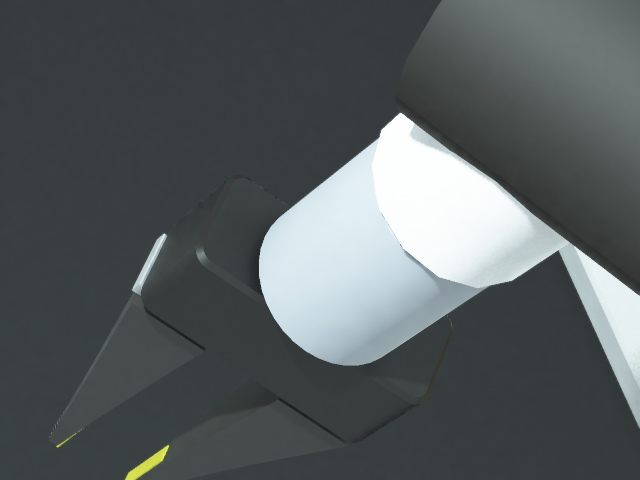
Question: So is point (x=559, y=56) further from the camera than 30 centimetres, would you say? (yes/no)
Answer: Yes

Question: So is point (x=565, y=41) further from the camera than 33 centimetres, would you say? (yes/no)
Answer: Yes

Question: So is point (x=351, y=149) further from the camera than 300 centimetres, would you say? (yes/no)
Answer: No

Question: So is point (x=458, y=237) further from the camera than 40 centimetres, would you say? (yes/no)
Answer: Yes

Question: So is point (x=393, y=129) further from the camera than 50 centimetres, would you say? (yes/no)
Answer: Yes

Question: So is point (x=380, y=278) further from the camera than 50 centimetres, would you say? (yes/no)
Answer: Yes

Question: How long would a straight line from point (x=393, y=129) to point (x=211, y=119) be? No need to be exact.
Answer: Roughly 133 centimetres

